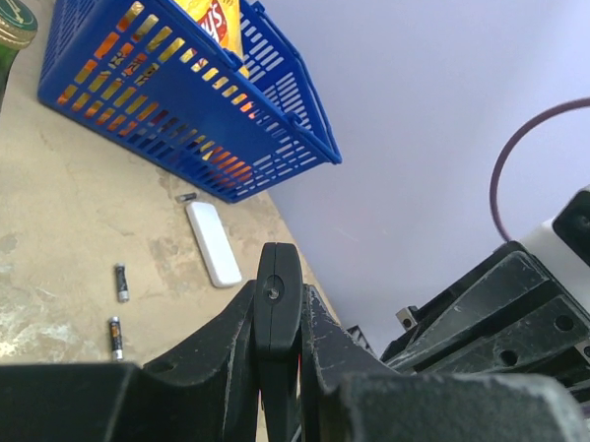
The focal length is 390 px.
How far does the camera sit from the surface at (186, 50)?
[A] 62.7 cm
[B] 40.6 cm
B
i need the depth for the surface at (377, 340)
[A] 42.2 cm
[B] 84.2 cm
B
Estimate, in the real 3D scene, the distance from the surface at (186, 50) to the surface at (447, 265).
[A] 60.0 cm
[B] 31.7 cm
A
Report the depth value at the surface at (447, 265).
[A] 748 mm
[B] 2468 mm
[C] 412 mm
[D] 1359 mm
A
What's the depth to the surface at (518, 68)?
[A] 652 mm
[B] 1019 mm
A
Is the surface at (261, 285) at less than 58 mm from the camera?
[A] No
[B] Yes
A
